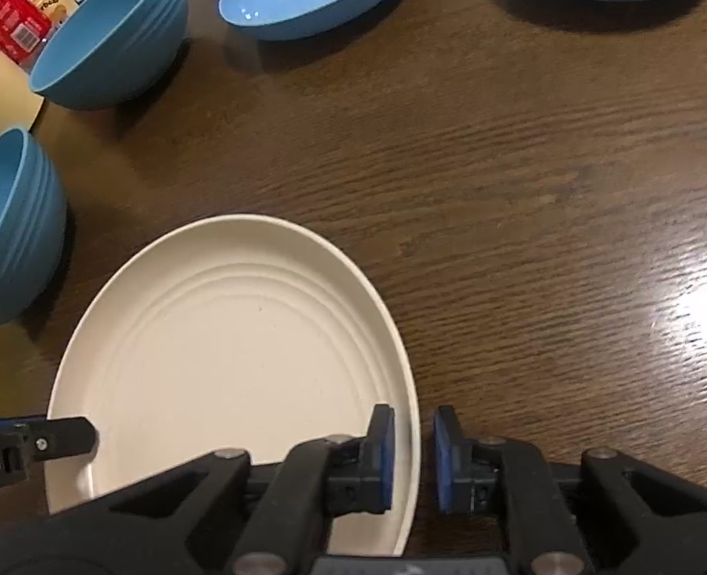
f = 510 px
In this image, which is closer: pixel (536, 177) or pixel (354, 296)?
The closer one is pixel (354, 296).
Depth reading at pixel (454, 2)? In centimetres, please.
About 26.1 cm from the camera.
does the camera sit more than 16 cm from pixel (297, 32)
yes
Has pixel (424, 381) got more than 8 cm of space between it and the camera?
yes
Can you tell how far pixel (697, 497) is from the camera? In centimetres, please.
6.3 cm, roughly.
Quick sanity check: pixel (177, 483) more than 20 cm out from the camera?
no
Could you tell me how far apart pixel (697, 497) and pixel (354, 296) really are? In centimetres, please.
Somewhere around 12.4 cm.
